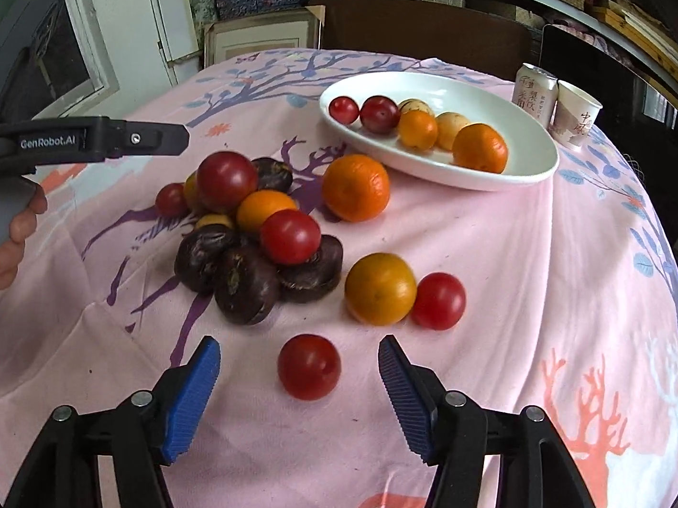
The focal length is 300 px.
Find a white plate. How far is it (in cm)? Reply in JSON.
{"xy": [533, 154], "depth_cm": 21.4}
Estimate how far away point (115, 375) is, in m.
0.143
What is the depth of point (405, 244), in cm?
18.2
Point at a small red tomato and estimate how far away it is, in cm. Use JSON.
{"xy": [307, 361], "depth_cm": 11.8}
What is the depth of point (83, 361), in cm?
15.0
